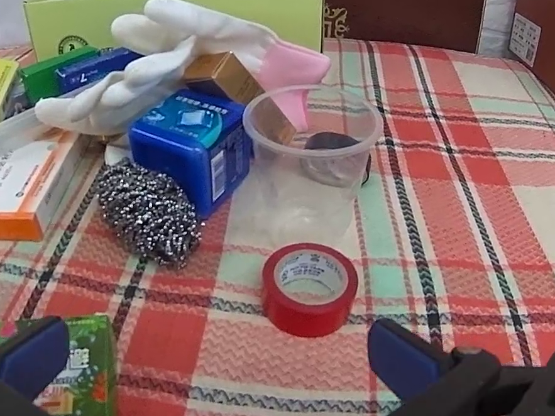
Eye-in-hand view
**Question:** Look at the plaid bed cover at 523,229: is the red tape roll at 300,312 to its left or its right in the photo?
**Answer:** Left.

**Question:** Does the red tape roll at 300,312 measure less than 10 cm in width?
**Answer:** Yes.

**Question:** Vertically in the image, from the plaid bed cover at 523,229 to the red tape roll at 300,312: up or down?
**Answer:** Down.

